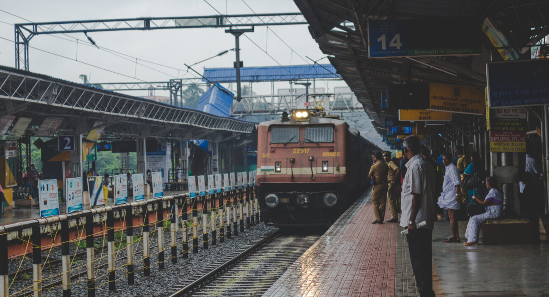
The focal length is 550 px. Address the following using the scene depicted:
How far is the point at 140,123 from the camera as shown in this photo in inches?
1037

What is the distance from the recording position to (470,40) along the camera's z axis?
805 centimetres

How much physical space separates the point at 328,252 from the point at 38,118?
1528 centimetres

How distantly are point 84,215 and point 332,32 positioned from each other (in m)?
5.44

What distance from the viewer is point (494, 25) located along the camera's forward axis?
833 cm

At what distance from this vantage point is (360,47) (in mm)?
10297

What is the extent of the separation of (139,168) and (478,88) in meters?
20.4

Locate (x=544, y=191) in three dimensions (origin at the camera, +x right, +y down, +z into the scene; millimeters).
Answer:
(5119, 816, 10422)

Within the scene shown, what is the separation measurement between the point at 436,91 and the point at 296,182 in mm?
4490

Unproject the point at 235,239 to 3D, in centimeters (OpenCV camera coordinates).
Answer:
(-103, 239, 1437)

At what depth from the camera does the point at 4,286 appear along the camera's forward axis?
604 cm

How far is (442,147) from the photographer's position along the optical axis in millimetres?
32250

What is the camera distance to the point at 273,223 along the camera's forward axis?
1591cm

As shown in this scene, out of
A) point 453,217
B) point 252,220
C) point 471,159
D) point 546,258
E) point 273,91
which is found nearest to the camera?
point 546,258

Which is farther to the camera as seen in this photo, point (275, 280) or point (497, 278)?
point (275, 280)

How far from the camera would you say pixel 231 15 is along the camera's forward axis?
2206cm

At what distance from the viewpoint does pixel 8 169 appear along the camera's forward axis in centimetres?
1922

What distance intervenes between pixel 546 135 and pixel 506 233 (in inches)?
93.2

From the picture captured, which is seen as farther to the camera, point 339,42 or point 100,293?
point 339,42

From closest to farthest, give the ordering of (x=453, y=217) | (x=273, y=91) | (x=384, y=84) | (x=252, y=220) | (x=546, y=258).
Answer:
(x=546, y=258) < (x=453, y=217) < (x=384, y=84) < (x=252, y=220) < (x=273, y=91)

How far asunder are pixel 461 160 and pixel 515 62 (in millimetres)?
5081

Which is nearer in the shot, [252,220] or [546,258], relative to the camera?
[546,258]

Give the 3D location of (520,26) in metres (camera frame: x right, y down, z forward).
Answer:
(3.98, -1.96, 8.88)
